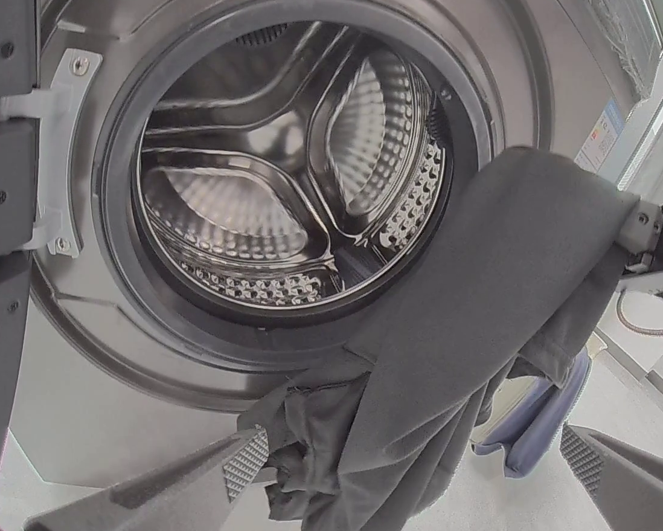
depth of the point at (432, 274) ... 161 mm.
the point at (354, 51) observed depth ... 428 mm.
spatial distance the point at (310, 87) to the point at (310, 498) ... 492 mm.
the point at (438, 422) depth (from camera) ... 144 mm.
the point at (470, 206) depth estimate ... 160 mm.
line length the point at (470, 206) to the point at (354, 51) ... 402 mm.
